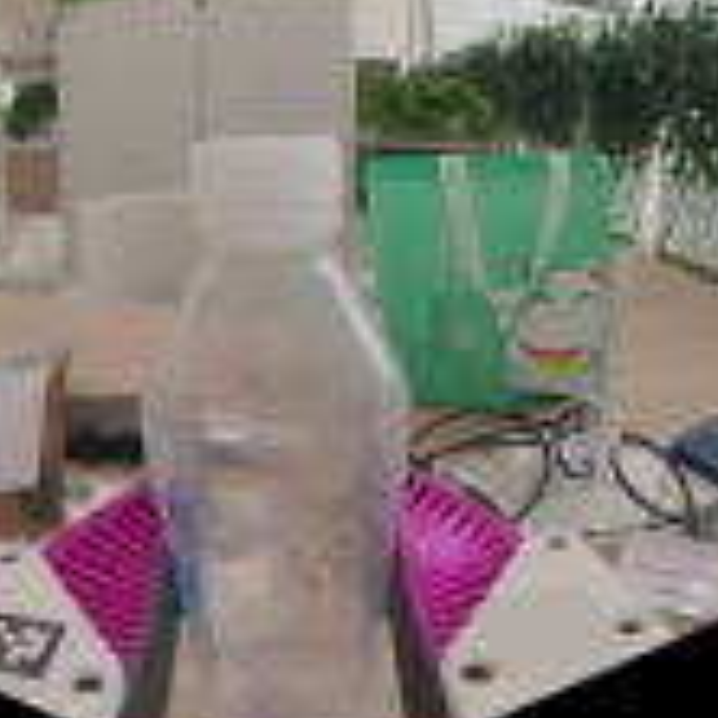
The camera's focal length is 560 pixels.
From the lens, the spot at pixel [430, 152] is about 2907 millimeters away.
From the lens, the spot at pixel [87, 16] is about 2266 millimeters away.
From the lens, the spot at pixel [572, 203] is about 504 millimeters away.
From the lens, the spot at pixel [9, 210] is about 2720 millimeters away.
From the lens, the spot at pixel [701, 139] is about 2506 millimeters away.
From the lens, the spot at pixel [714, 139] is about 2400 millimeters away.
